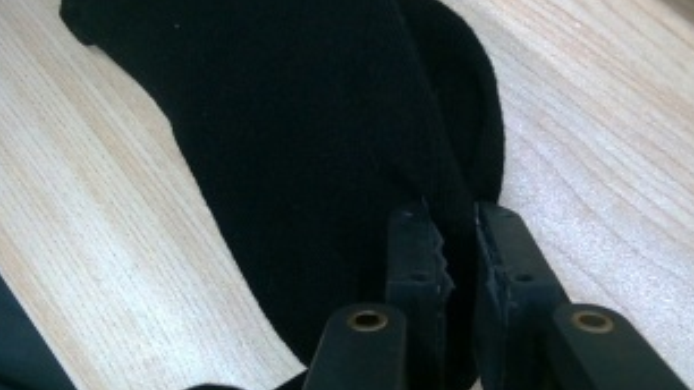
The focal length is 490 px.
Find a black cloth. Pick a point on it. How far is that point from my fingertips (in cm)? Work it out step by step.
Where the fingertips would meet: at (448, 239), depth ≈ 11.2 cm
Black cloth: at (316, 73), depth ≈ 11.6 cm
Forward = object depth − fingertip depth = 11.6 − 11.2 = 0.4 cm
Right of the fingertips ≈ -3.1 cm
Down from the fingertips ≈ -3.9 cm
Total distance = √(forward² + right² + down²) = √(0.4² + (-3.1)² + (-3.9)²) = 5.0 cm
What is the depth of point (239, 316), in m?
0.140
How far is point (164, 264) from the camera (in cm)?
14.7
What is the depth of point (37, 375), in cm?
20.8
